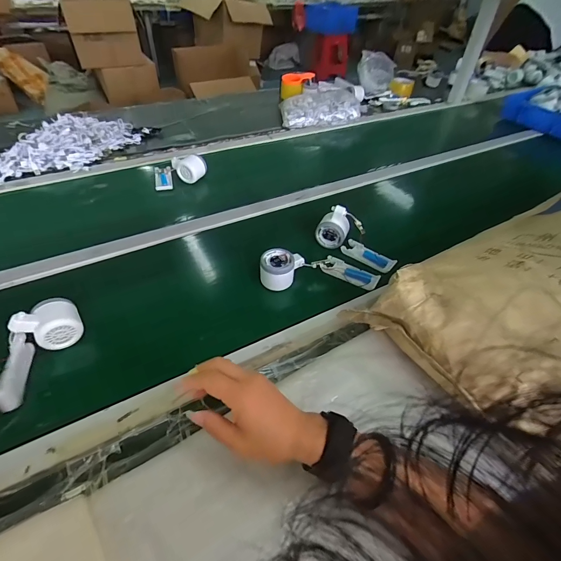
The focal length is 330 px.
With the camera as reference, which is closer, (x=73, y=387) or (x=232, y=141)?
(x=73, y=387)

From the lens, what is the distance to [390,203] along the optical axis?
2.021 meters

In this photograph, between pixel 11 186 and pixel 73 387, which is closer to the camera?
pixel 73 387

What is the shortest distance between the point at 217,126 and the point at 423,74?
960mm

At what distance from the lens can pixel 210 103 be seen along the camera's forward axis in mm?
1261

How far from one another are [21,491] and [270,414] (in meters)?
0.288

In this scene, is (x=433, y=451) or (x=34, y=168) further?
(x=34, y=168)

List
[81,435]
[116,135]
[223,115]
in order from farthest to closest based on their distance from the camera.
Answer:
[223,115] > [116,135] > [81,435]

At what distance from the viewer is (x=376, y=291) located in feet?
1.695

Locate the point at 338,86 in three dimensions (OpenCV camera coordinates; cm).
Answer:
(22.8, -76.6, 130.2)

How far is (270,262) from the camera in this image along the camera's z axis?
56.1 cm

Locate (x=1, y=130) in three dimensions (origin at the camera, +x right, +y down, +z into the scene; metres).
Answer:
(-0.802, -0.432, 0.951)

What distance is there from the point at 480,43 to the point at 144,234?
1.292m

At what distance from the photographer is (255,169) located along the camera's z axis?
87.0cm

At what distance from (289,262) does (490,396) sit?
33.4cm

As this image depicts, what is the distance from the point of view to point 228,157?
83.6 cm

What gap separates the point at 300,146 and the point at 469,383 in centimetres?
96.1

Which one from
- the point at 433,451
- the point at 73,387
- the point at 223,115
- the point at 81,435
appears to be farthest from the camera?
the point at 223,115

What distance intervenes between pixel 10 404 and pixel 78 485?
0.469ft

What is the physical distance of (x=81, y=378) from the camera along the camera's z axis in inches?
20.86

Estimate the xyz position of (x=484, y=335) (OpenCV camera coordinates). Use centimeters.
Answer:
(23.2, 6.2, 37.7)

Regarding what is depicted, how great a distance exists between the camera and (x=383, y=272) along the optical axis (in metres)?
0.610

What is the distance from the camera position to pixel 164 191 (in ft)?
2.626
